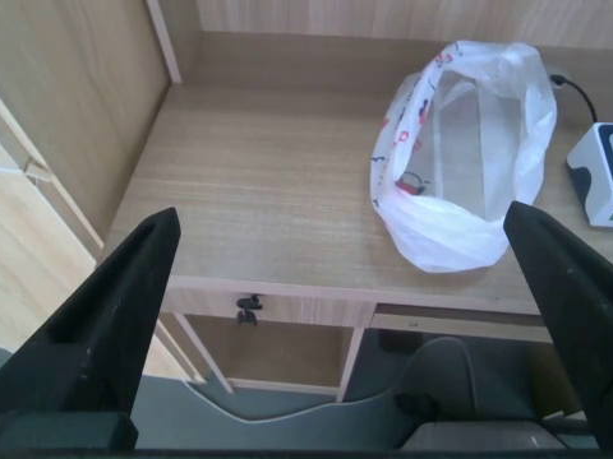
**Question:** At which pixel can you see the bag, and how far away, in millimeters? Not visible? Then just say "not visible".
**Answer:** (454, 140), 579 mm

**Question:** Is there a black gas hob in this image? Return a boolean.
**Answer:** False

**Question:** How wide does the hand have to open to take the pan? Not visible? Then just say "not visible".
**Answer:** not visible

